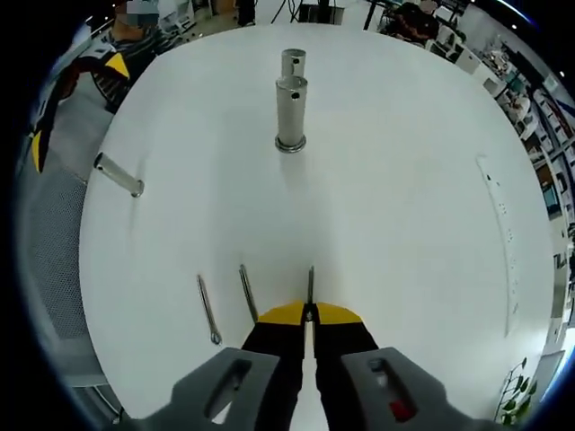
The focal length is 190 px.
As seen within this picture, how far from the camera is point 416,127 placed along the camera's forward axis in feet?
0.587

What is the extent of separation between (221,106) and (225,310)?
7.82 inches

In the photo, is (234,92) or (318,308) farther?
(234,92)

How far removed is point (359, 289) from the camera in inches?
5.03

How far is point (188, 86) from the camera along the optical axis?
0.600 feet

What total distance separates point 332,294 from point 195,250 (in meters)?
0.106

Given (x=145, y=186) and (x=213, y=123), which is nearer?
(x=145, y=186)

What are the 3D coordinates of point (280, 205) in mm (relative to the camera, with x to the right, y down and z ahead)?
(-14, -11, 141)

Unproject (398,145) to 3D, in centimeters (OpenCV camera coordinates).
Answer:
(10.3, -7.8, 16.7)

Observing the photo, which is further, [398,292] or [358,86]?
[358,86]

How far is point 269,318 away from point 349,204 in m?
0.101

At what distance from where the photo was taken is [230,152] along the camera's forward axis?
153 millimetres

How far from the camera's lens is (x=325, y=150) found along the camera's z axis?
0.517 feet

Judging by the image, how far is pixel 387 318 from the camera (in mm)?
122

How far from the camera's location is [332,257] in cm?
13.3

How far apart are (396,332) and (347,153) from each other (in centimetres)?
15.8

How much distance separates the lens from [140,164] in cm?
14.6

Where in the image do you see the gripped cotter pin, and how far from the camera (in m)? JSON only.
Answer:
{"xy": [310, 285], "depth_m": 0.126}
